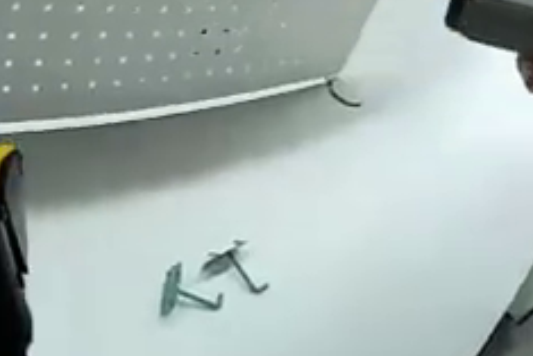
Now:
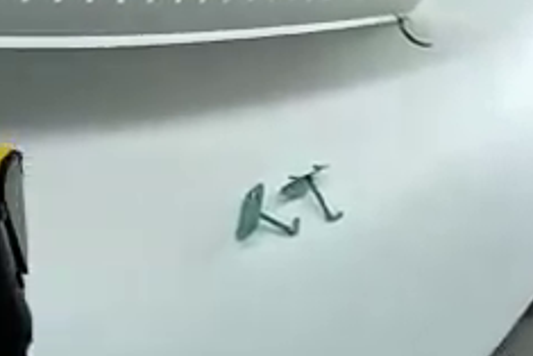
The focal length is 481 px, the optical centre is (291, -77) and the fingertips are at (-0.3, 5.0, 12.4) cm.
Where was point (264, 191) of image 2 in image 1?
[182, 269]
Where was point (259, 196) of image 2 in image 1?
[178, 274]
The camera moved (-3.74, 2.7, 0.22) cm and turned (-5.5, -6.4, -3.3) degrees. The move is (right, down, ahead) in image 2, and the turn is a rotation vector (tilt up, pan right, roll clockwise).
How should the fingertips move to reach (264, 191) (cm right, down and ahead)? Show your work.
Match in image 1: (182, 269)
Lens distortion: too large to triangulate
Depth ≈ 30.6 cm
Right of the camera ≈ -1.9 cm
Down from the camera ≈ 19.2 cm
From the fingertips = (right, down, depth) - fingertips = (-1.9, 19.2, 30.6) - (-0.3, 5.0, 12.4) = (-1.6, 14.2, 18.2) cm
Is that point where the fingertips would close? no
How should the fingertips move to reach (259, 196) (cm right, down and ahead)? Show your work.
Match in image 1: (178, 274)
Lens distortion: too large to triangulate
Depth ≈ 27.9 cm
Right of the camera ≈ -2.1 cm
Down from the camera ≈ 17.9 cm
From the fingertips = (right, down, depth) - fingertips = (-2.1, 17.9, 27.9) - (-0.3, 5.0, 12.4) = (-1.8, 12.9, 15.5) cm
Is that point where the fingertips would close? no
